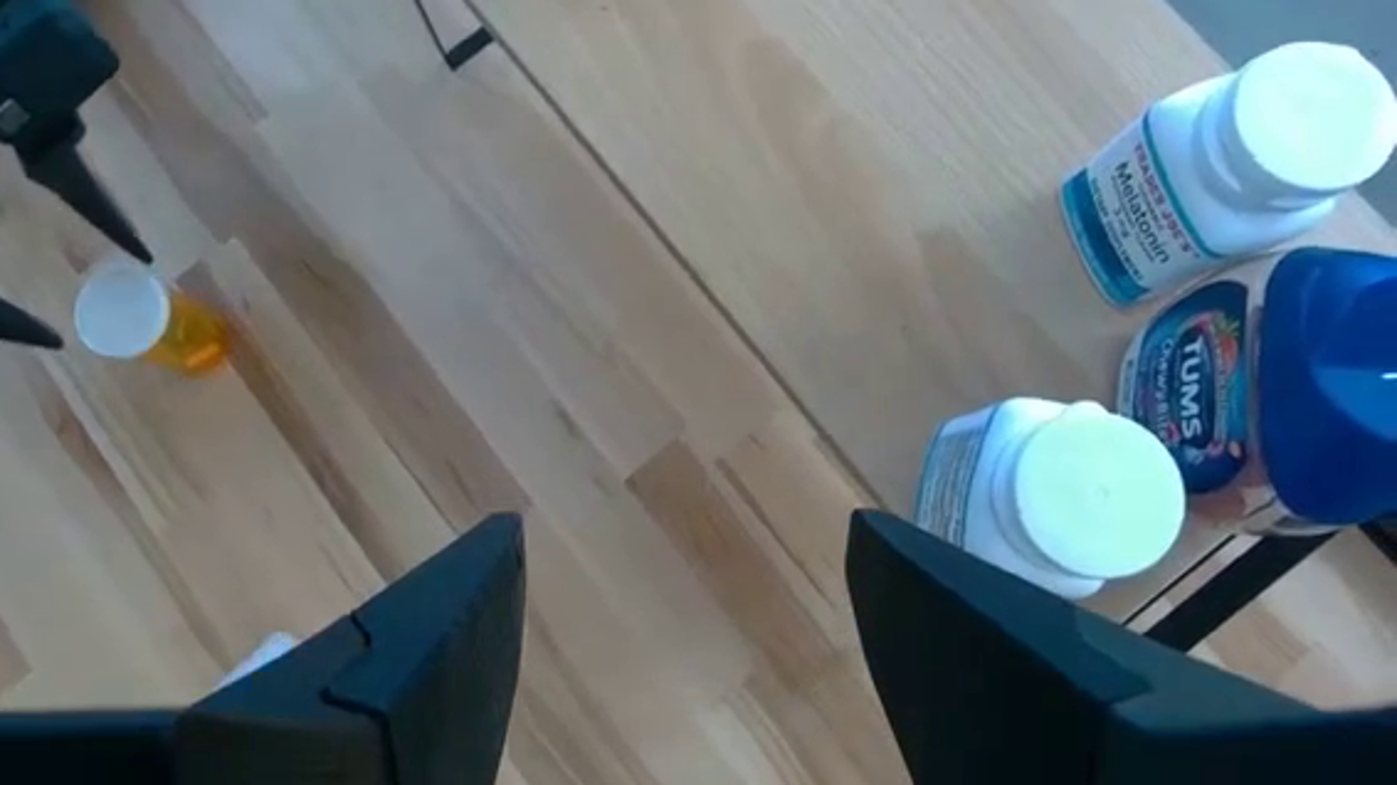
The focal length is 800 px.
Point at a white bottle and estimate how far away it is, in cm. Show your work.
Pixel: (1225, 171)
Edges: (1194, 84), (1270, 248)
Size in the image = sqrt((1270 - 1194)**2 + (248 - 84)**2) = 181 px
Actual size ~ 4.9 cm
Distance = focal length * actual size / size in the image = 800 * 4.9 / 181 = 21.7 cm
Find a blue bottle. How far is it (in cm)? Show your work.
Pixel: (1257, 383)
Edges: (1257, 282), (1257, 531)
Size in the image = 531 - 282 = 249 px
Actual size ~ 6.6 cm
Distance = focal length * actual size / size in the image = 800 * 6.6 / 249 = 21.2 cm
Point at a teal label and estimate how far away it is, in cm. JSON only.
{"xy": [1185, 371], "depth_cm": 22.7}
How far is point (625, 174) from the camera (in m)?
0.292
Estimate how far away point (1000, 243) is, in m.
0.279
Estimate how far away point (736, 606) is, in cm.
41.6
